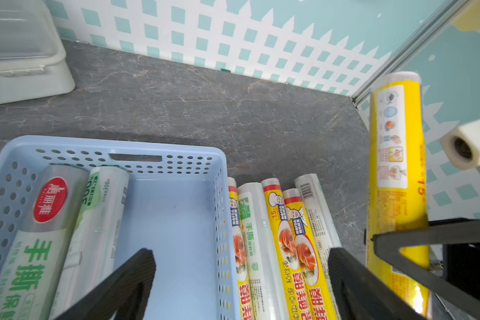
Relative to where the gripper currently aims, the yellow roll located at (397, 149) lies 13.4 centimeters right and 2.5 centimeters up.
The forward offset of the yellow roll located at (397, 149) from the gripper's fingertips along the gripper's pointing direction is 7.7 centimeters.
The blue basket located at (175, 217) lies roughly 22.4 centimeters from the fingertips.
With the gripper as reference, the red logo located at (51, 197) sits to the left.
